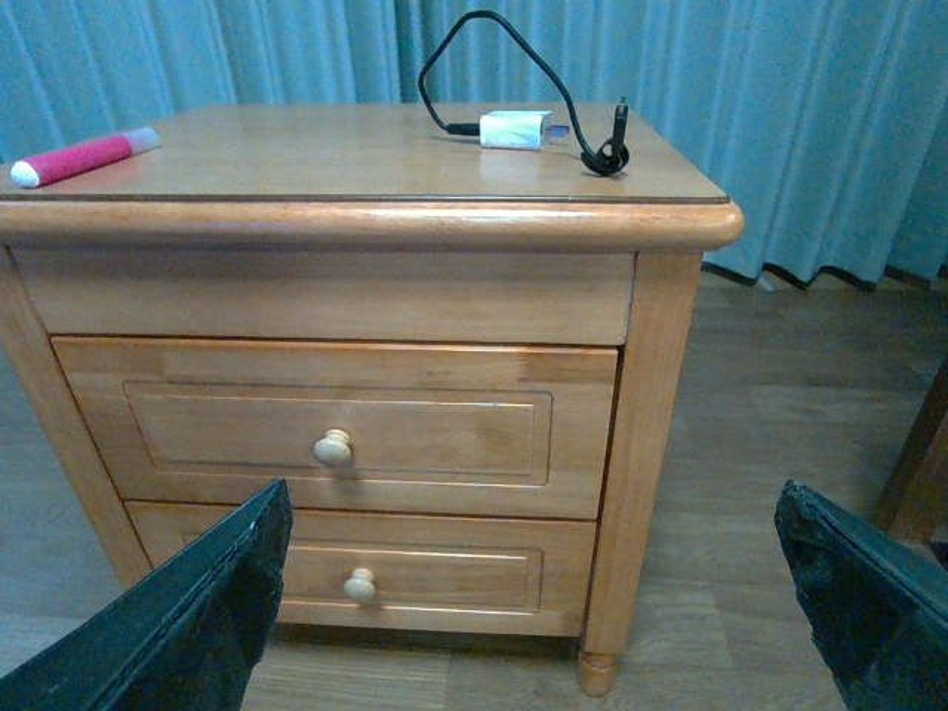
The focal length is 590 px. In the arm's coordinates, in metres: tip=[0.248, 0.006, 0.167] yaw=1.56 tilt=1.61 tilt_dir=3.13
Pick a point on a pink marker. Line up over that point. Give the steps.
Pink marker: at (40, 169)
Where the gripper would land: below the picture
Offset right in the picture ≈ -0.263 m
Offset up in the picture ≈ 0.273 m
Picture right, in the arm's axes = (cos(yaw), sin(yaw)) = (cos(1.56), sin(1.56)) = (0.011, 1.000)
Picture up, in the arm's axes = (-sin(yaw), cos(yaw)) = (-1.000, 0.011)
Move = offset right × picture right + offset up × picture up = -0.263 × (0.011, 1.000) + 0.273 × (-1.000, 0.011) = (-0.276, -0.260) m
Target = tip + move = (0.248, 0.006) + (-0.276, -0.260) = (-0.028, -0.254) m
Distance to move = √((-0.276)² + (-0.260)²) = 0.379 m
Already lined up (within 0.02 m)? 0.379 ≥ 0.02, so no
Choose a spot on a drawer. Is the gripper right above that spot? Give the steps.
Drawer: at (455, 430)
Where the gripper would land: below the picture
Offset right in the picture ≈ -0.028 m
Offset up in the picture ≈ 0.254 m
Picture right, in the arm's axes = (cos(yaw), sin(yaw)) = (cos(1.56), sin(1.56)) = (0.011, 1.000)
Picture up, in the arm's axes = (-sin(yaw), cos(yaw)) = (-1.000, 0.011)
Move = offset right × picture right + offset up × picture up = -0.028 × (0.011, 1.000) + 0.254 × (-1.000, 0.011) = (-0.254, -0.025) m
Target = tip + move = (0.248, 0.006) + (-0.254, -0.025) = (-0.006, -0.019) m
Distance to move = √((-0.254)² + (-0.025)²) = 0.255 m
Lined up (within 0.02 m)? 0.255 ≥ 0.02, so no
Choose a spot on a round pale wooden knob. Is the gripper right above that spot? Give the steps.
Round pale wooden knob: at (334, 451)
Where the gripper would land: below the picture
Offset right in the picture ≈ -0.111 m
Offset up in the picture ≈ 0.247 m
Picture right, in the arm's axes = (cos(yaw), sin(yaw)) = (cos(1.56), sin(1.56)) = (0.011, 1.000)
Picture up, in the arm's axes = (-sin(yaw), cos(yaw)) = (-1.000, 0.011)
Move = offset right × picture right + offset up × picture up = -0.111 × (0.011, 1.000) + 0.247 × (-1.000, 0.011) = (-0.248, -0.108) m
Target = tip + move = (0.248, 0.006) + (-0.248, -0.108) = (0.000, -0.102) m
Distance to move = √((-0.248)² + (-0.108)²) = 0.270 m
Lined up (within 0.02 m)? 0.270 ≥ 0.02, so no
